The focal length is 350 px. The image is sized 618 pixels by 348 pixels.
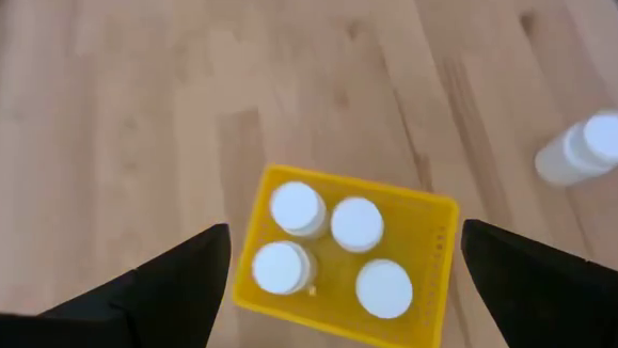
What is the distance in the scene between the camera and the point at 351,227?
9.24 inches

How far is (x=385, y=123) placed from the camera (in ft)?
1.057

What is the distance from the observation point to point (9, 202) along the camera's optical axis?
14.05 inches

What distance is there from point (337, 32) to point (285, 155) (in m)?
0.164

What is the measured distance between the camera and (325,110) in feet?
1.104

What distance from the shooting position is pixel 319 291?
261mm

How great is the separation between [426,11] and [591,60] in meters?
0.171

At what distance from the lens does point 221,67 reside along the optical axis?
396 millimetres

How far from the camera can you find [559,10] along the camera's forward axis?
14.11 inches

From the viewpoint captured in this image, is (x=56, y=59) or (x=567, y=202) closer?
(x=567, y=202)

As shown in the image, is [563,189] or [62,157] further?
[62,157]

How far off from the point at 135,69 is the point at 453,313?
16.58 inches

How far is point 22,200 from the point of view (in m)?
0.355

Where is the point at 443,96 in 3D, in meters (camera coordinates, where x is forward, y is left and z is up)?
(0.322, -0.126, 0.073)

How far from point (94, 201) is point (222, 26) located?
0.242 m

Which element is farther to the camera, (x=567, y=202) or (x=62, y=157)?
(x=62, y=157)

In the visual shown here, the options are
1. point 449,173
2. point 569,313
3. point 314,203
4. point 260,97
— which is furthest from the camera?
point 260,97

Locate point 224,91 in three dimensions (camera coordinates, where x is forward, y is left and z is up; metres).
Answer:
(0.385, 0.094, 0.092)

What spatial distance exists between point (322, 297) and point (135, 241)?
0.619ft

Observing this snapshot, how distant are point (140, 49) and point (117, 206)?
0.201 meters

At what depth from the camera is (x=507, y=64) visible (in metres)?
0.349

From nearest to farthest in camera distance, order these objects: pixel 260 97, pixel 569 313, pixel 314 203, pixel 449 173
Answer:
1. pixel 569 313
2. pixel 314 203
3. pixel 449 173
4. pixel 260 97

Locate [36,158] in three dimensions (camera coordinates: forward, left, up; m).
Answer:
(0.368, 0.291, 0.017)
